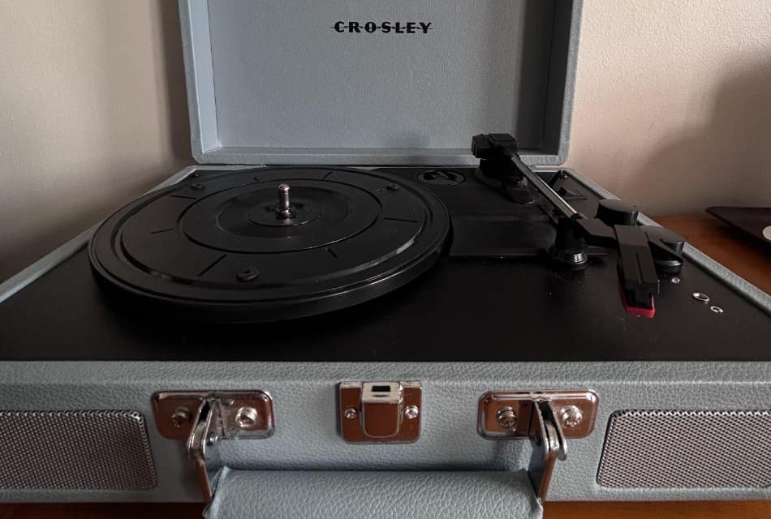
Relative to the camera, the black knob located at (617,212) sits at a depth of 15.2 inches.
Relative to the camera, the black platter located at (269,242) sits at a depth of 15.5 inches.
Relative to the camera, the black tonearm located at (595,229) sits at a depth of 14.2 inches.
